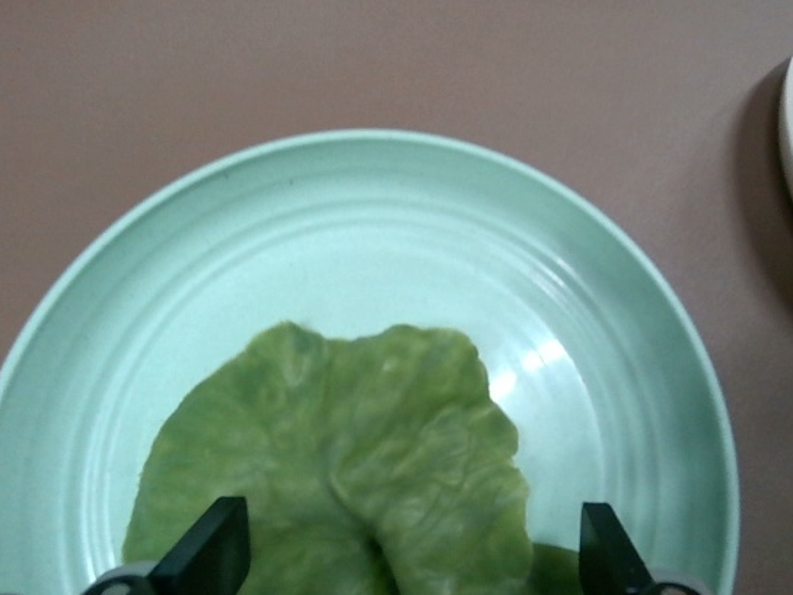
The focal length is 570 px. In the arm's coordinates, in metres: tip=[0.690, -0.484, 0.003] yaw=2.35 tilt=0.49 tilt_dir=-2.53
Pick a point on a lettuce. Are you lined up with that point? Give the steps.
Lettuce: at (343, 514)
Where the gripper would land: (415, 529)
Offset right in the picture ≈ -0.019 m
Offset up in the picture ≈ 0.003 m
Picture right, in the arm's axes = (cos(yaw), sin(yaw)) = (cos(2.35), sin(2.35)) = (-0.703, 0.711)
Picture up, in the arm's axes = (-sin(yaw), cos(yaw)) = (-0.711, -0.703)
Move = offset right × picture right + offset up × picture up = -0.019 × (-0.703, 0.711) + 0.003 × (-0.711, -0.703) = (0.011, -0.016) m
Target = tip + move = (0.690, -0.484) + (0.011, -0.016) = (0.701, -0.500) m
Distance to move = √(0.011² + (-0.016)²) = 0.019 m
Lined up (within 0.02 m)? 0.019 < 0.02, so yes
